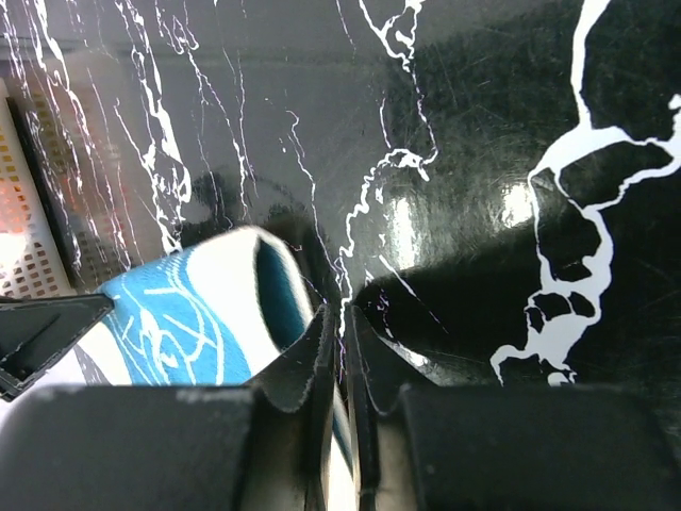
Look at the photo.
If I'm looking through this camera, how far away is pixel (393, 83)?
Roughly 11 cm.

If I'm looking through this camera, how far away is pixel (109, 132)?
Roughly 27 cm.

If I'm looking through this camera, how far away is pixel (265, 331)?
Roughly 18 cm.

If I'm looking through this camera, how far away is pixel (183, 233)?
Roughly 23 cm.

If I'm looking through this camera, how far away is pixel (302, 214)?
Roughly 16 cm.

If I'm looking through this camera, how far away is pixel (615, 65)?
Roughly 8 cm.

